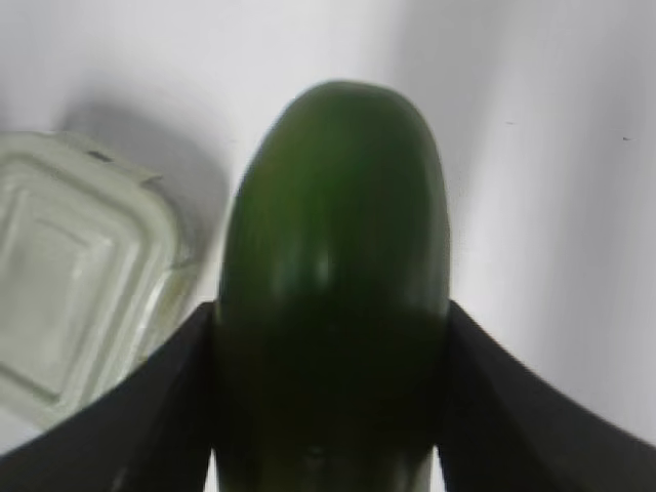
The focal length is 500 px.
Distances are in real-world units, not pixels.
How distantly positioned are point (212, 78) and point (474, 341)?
0.714 ft

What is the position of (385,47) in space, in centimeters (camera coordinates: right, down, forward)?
(2.7, -8.9, 24.9)

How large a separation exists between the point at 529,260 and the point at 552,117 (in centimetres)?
7.1

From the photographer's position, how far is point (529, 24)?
0.24 metres

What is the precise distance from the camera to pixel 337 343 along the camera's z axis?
0.287ft

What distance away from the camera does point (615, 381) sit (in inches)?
10.15

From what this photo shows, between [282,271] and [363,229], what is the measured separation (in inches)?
0.62

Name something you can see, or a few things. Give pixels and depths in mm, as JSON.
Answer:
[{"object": "cucumber", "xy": [332, 278], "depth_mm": 86}, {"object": "white table", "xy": [554, 155], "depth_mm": 245}, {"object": "lunch box", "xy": [77, 278], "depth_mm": 234}]

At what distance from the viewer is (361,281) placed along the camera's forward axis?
3.41 inches

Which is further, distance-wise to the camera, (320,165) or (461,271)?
(461,271)

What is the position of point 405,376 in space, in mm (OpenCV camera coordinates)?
(14, 27, 92)

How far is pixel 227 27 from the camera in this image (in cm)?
26.0

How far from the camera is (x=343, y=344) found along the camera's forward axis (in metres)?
0.09

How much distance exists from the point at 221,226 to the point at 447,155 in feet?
0.42

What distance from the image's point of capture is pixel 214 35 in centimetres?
26.2

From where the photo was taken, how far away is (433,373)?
0.10 m

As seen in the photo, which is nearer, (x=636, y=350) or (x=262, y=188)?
(x=262, y=188)

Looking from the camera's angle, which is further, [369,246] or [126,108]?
[126,108]
